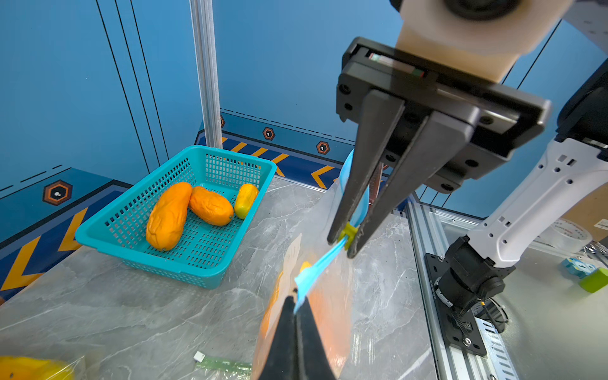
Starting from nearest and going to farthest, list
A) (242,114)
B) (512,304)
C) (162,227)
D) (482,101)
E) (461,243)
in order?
(482,101), (461,243), (162,227), (512,304), (242,114)

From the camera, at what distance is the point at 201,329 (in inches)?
14.07

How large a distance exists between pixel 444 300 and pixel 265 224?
42.6 centimetres

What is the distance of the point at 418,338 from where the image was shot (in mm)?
392

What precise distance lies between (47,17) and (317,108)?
0.559m

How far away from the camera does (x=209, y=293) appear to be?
0.405 m

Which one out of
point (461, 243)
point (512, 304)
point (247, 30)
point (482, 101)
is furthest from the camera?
point (247, 30)

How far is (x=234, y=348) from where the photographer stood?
344 millimetres

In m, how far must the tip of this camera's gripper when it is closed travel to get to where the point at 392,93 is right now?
0.108

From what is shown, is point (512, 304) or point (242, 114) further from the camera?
point (242, 114)

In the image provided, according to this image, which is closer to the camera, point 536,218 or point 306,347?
point 306,347

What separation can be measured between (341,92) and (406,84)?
0.122 ft

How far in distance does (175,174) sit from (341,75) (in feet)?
1.805

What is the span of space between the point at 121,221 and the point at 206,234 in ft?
0.532

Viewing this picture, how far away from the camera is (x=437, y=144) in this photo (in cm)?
10.0

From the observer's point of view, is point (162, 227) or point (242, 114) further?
point (242, 114)

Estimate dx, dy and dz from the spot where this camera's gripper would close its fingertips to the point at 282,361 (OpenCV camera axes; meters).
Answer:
(-0.004, -0.003, -0.034)

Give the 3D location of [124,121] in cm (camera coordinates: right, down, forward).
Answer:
(-40.0, -14.1, 49.3)

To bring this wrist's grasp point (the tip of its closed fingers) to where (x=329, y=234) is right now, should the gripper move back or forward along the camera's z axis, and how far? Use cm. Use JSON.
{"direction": "forward", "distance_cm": 2.4}

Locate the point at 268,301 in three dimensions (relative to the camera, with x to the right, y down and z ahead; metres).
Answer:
(-0.057, 0.207, 0.408)

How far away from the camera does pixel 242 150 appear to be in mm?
819

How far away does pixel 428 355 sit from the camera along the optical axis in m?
0.374

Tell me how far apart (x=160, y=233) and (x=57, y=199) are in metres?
0.197

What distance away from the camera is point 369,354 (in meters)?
0.363

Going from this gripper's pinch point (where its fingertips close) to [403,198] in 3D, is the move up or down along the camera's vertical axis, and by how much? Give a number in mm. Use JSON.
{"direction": "up", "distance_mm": 45}

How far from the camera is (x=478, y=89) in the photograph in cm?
10.3

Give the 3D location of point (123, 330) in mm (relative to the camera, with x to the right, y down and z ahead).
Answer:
(-279, 218, 342)
